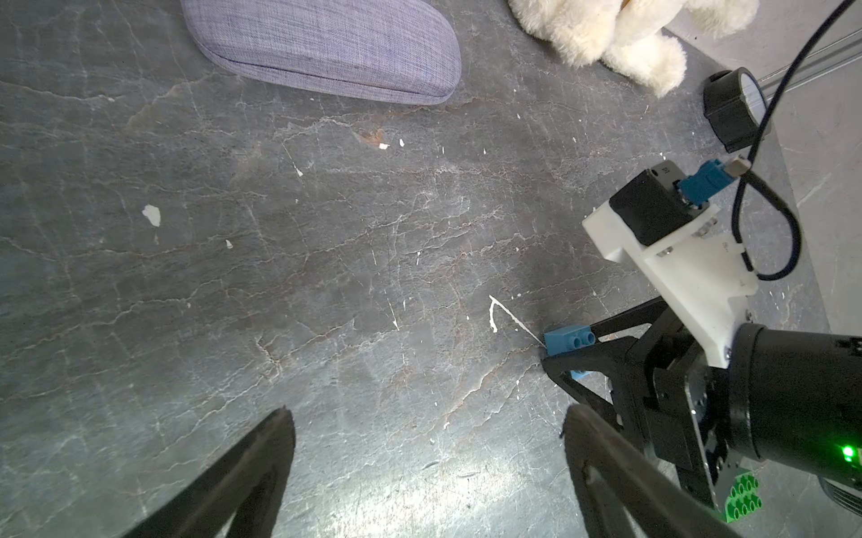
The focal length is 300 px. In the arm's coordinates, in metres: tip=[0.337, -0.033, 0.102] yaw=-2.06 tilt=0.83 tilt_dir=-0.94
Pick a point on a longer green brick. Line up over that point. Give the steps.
Longer green brick: pixel (741, 500)
Where the gripper would land: (364, 389)
Offset right in the picture ≈ 0.357 m
Offset up in the picture ≈ -0.111 m
Picture right, in the arm's axes = (cos(yaw), sin(yaw)) = (cos(-2.06), sin(-2.06)) = (-0.470, -0.883)
Picture up, in the arm's axes = (-sin(yaw), cos(yaw)) = (0.883, -0.470)
Move = offset right × picture right + offset up × picture up = 0.357 × (-0.470, -0.883) + (-0.111) × (0.883, -0.470) = (-0.266, -0.263) m
Target = tip + move = (0.337, -0.033) + (-0.266, -0.263) = (0.071, -0.296) m
Length of the move = √((-0.266)² + (-0.263)²) = 0.374 m
Lined up before moving (within 0.02 m)? 0.374 ≥ 0.02, so no
